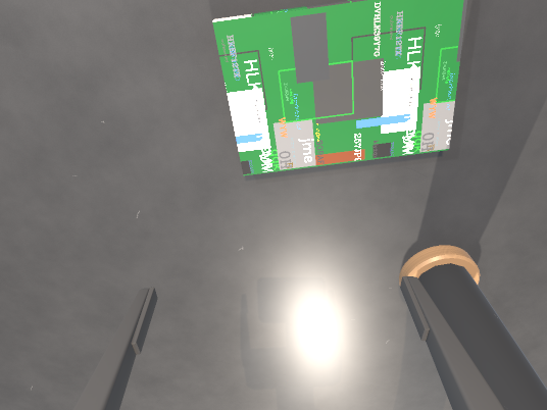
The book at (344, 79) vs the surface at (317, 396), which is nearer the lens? the book at (344, 79)
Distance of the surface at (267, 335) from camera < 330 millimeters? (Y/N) N
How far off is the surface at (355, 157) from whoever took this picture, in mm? about 348 millimeters
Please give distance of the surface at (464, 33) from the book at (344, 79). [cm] about 10.8 centimeters
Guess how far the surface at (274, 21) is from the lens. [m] about 0.288 meters
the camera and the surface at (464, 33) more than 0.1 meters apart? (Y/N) Y
